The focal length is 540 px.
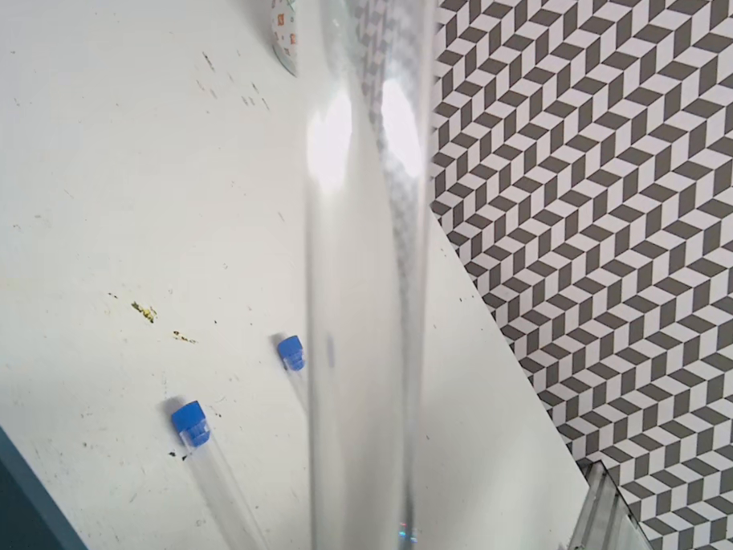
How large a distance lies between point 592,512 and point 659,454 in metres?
0.149

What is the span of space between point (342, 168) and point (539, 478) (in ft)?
1.972

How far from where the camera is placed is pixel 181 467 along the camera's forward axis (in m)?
0.269

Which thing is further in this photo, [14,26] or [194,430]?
[14,26]

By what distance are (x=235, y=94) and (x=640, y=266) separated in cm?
52.3

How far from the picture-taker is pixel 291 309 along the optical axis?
0.406m

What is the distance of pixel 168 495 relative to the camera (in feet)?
0.839

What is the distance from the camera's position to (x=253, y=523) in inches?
11.20

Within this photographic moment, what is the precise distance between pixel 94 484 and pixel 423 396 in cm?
31.4

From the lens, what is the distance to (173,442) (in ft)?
0.896

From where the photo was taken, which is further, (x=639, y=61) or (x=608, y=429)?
(x=608, y=429)

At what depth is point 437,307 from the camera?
0.615 meters

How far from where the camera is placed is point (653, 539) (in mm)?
732

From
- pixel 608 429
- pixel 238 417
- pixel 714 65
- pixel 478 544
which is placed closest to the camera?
pixel 238 417

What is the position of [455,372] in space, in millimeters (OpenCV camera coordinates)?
(90, 96, 560)

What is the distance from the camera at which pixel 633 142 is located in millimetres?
687

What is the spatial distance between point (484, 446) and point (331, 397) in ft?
1.654

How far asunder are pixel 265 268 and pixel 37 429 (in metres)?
0.206

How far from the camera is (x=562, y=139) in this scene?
723 mm

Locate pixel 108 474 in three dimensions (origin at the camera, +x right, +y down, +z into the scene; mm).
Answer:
(-121, 88, 239)

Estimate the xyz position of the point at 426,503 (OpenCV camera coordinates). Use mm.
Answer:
(45, 166, 413)

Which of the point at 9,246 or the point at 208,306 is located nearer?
the point at 9,246

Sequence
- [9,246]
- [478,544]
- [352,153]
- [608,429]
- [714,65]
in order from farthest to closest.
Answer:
1. [608,429]
2. [714,65]
3. [478,544]
4. [9,246]
5. [352,153]
